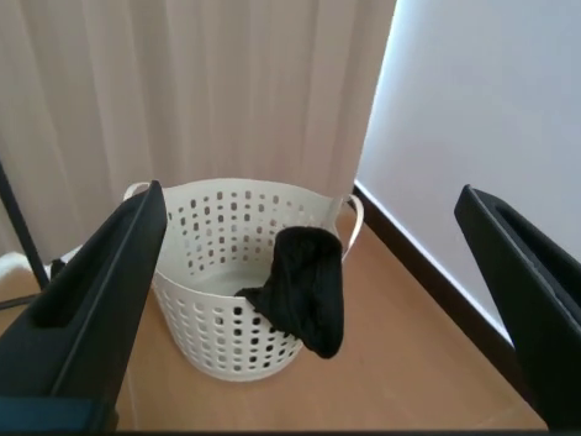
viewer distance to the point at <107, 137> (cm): 91
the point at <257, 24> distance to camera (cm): 90
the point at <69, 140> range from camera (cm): 91
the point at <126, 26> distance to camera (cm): 82
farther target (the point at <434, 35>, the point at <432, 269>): point at <432, 269>
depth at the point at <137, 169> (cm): 101
